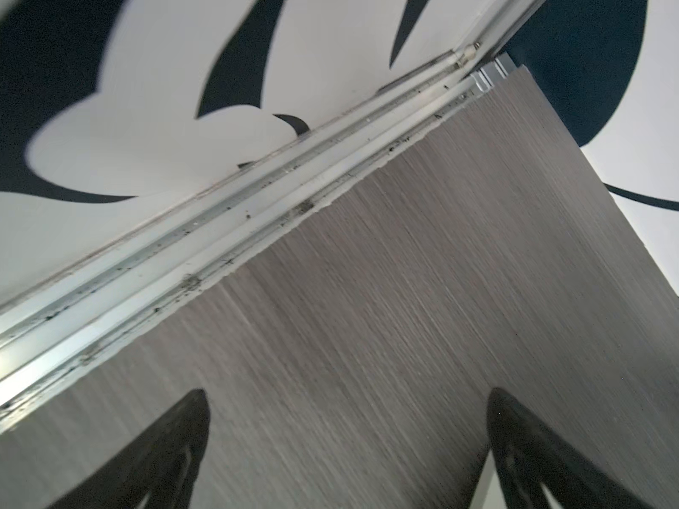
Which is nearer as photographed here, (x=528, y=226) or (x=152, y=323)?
(x=152, y=323)

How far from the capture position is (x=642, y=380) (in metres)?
0.257

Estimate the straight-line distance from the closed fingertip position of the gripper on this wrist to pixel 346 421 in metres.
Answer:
0.091

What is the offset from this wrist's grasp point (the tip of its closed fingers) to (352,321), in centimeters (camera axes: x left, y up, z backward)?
(-0.7, 0.7, -9.1)

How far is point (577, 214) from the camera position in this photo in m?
0.277

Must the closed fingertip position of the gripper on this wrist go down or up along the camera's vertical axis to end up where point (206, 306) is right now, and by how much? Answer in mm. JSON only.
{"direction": "up", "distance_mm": 20}

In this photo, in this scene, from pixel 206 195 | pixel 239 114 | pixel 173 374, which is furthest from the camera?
pixel 206 195

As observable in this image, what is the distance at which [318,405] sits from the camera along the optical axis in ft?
0.562

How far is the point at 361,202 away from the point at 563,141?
0.245 meters

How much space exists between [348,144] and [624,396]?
1.050 ft

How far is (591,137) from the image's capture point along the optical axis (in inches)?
11.57

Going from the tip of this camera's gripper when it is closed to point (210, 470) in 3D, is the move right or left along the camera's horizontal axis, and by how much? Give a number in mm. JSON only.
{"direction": "left", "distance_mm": 67}

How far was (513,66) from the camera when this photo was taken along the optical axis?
0.993 ft

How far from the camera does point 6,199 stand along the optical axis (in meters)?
0.124

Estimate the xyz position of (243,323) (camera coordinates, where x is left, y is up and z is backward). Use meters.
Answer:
(0.056, -0.037, -0.168)

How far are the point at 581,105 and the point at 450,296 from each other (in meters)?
0.248

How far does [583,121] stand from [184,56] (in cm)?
36.7

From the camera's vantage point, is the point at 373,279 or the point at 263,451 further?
the point at 373,279

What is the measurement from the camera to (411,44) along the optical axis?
254 millimetres

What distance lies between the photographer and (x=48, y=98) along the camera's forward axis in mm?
103

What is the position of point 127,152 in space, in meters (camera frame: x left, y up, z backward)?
(0.109, 0.050, -0.146)

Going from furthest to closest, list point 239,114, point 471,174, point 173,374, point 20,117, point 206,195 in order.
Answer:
point 471,174 → point 206,195 → point 239,114 → point 173,374 → point 20,117

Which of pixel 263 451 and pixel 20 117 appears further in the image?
pixel 263 451

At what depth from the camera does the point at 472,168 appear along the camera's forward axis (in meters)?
0.249

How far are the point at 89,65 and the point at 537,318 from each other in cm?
30.9

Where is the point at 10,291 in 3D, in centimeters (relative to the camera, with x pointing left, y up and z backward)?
(18.9, -2.0, -16.6)

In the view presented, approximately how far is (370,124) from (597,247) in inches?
9.85
